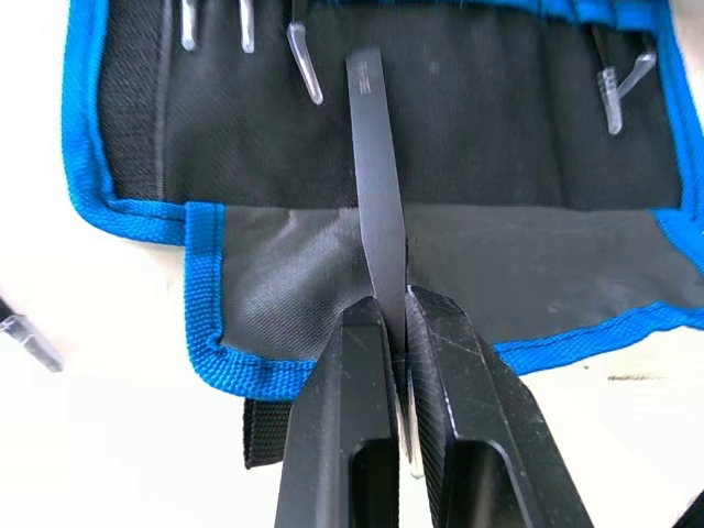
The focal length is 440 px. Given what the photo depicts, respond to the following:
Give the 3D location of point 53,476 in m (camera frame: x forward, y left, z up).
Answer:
(0.102, 0.071, -0.051)

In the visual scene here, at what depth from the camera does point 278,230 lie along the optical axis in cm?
12.0

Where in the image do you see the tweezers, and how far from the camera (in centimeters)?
(374, 219), 10.5 centimeters

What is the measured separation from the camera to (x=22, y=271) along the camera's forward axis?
10.8 cm

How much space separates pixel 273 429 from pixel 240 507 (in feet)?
0.066

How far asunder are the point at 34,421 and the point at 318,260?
0.079 metres

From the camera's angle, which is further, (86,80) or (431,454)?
(86,80)

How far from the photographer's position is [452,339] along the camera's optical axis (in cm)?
7.1

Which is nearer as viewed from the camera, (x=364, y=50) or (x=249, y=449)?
(x=249, y=449)

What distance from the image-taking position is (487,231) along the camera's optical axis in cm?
13.6

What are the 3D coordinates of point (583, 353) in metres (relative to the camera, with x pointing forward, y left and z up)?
(0.131, -0.070, -0.028)

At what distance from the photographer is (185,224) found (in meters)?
0.116

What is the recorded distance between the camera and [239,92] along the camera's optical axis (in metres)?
0.124

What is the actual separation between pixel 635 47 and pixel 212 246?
170mm

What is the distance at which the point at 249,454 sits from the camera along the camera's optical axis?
4.28 inches

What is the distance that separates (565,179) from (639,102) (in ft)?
0.157

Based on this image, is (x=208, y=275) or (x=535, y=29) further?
(x=535, y=29)

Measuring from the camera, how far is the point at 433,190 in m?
0.134
